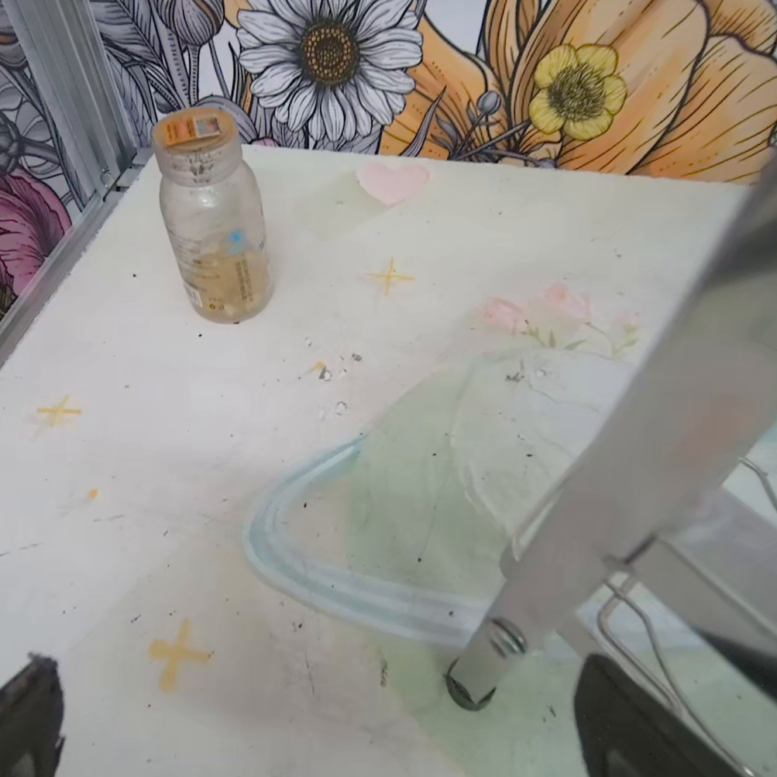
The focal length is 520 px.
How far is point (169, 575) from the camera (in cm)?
21.3
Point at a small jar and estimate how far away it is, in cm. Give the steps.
Pixel: (208, 188)
Endpoints: (166, 227), (260, 203)
Apparent span = sqrt((260 - 166)^2 + (227 - 203)^2) = 97 px
Actual span ≈ 4.5 cm
Depth = focal length * actual span / apparent span = 520 * 4.5 / 97 = 24.1 cm
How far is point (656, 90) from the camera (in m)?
0.317
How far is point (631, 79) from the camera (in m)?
0.316
